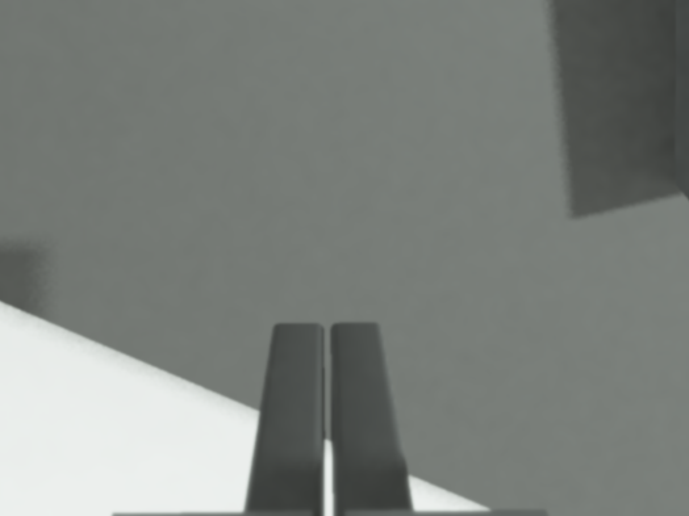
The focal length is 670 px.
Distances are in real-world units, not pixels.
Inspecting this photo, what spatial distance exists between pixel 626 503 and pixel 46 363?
46.4 centimetres

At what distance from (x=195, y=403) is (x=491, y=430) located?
1.445 feet

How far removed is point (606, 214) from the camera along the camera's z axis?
0.576 feet

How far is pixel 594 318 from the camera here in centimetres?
19.6

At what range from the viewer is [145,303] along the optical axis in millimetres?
190

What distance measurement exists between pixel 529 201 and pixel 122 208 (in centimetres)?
10.4

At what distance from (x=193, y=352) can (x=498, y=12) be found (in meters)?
0.126

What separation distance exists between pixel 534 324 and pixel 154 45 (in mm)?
128

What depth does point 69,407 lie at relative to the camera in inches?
21.15

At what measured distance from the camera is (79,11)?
14.2 cm

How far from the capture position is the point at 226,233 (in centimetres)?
17.6

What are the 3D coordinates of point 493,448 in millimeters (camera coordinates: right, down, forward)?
(50, 64, 229)

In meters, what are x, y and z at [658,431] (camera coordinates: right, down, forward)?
(0.103, 0.057, 0.226)

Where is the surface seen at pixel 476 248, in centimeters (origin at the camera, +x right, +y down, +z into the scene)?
(3.5, -0.2, 18.1)

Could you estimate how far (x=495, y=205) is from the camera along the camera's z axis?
0.173 meters

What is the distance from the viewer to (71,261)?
181 millimetres

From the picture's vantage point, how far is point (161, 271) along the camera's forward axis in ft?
0.601
